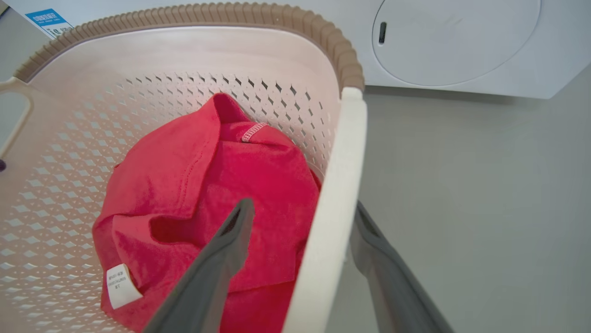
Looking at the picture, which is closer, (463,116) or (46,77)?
(46,77)

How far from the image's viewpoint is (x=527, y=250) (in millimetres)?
193

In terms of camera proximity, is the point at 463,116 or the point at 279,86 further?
the point at 463,116

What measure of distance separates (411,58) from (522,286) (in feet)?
0.770

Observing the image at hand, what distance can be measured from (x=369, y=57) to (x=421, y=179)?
0.468 feet

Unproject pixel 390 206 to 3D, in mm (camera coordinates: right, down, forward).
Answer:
(99, 23, 236)

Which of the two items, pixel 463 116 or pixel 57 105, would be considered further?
pixel 463 116

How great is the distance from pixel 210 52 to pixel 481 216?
27.8 cm

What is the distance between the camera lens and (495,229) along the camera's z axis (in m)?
0.206

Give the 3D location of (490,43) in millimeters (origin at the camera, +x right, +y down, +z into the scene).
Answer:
(170, -122, 189)

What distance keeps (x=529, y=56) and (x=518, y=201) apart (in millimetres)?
131

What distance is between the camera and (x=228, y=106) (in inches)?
7.25

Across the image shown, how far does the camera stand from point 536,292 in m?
0.180

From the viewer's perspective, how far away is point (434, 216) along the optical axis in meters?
0.225

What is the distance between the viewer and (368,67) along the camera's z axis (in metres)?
0.254

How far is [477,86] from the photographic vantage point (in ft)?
0.770

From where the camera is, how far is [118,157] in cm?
23.5

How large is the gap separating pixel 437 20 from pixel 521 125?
6.00 inches

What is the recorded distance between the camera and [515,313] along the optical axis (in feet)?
0.589

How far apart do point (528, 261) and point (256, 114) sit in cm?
27.1

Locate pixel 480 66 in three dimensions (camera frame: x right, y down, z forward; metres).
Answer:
(0.179, -0.113, 0.212)
